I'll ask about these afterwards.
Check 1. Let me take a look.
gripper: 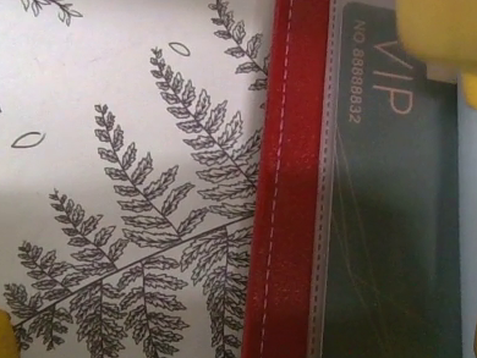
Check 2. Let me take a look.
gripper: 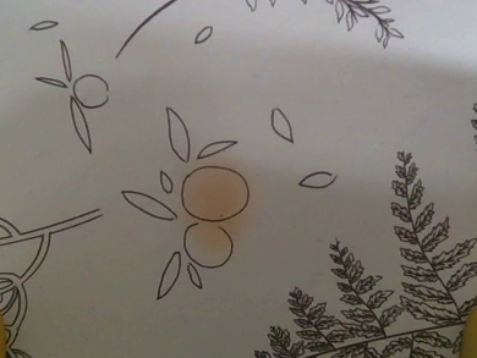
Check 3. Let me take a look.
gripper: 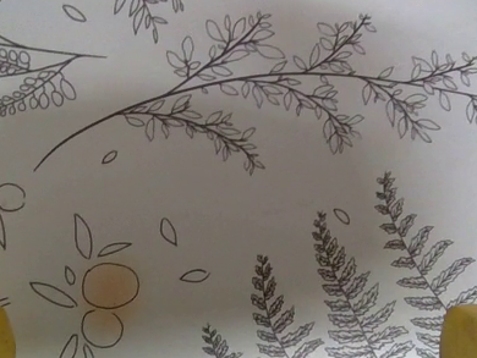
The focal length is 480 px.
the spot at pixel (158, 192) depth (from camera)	11 centimeters
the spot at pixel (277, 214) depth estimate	12 centimeters
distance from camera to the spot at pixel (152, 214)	11 centimeters
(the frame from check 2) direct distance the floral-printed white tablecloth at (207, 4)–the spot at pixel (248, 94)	2 centimeters
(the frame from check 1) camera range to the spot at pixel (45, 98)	10 centimeters
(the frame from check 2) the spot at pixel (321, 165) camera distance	9 centimeters
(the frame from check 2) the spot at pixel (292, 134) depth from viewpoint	9 centimeters
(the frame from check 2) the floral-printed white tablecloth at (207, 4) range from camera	9 centimeters
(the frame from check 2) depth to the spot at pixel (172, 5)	9 centimeters
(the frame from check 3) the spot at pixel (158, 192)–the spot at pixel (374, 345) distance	7 centimeters
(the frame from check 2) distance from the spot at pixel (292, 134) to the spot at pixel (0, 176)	6 centimeters
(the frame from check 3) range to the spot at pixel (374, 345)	12 centimeters
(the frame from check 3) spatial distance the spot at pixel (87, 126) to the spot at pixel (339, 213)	6 centimeters
